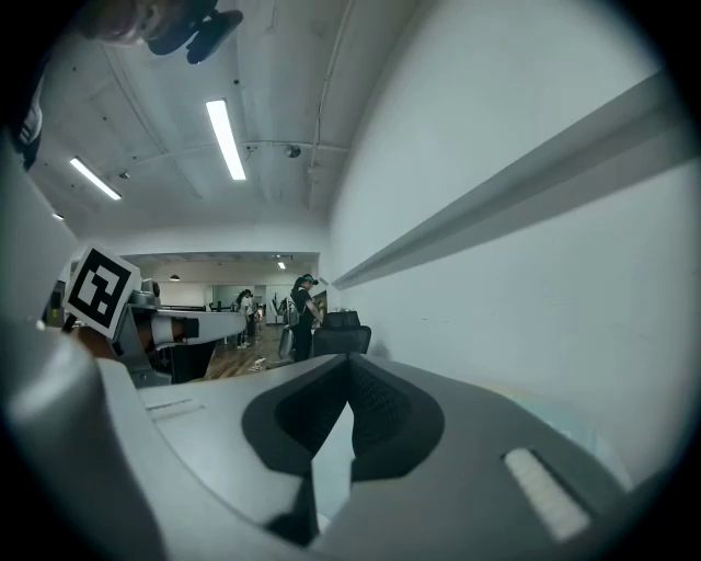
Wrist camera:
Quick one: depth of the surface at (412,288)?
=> About 1.09 metres.
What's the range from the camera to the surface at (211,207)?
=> Maybe 2.74 metres.
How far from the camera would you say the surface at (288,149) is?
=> That's 1.63 metres.
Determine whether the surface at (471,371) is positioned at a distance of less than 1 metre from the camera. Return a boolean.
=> True
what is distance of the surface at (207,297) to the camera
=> About 4.30 metres.
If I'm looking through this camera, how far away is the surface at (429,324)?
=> 0.92 metres, roughly.
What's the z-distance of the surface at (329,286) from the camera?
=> About 3.38 metres from the camera.
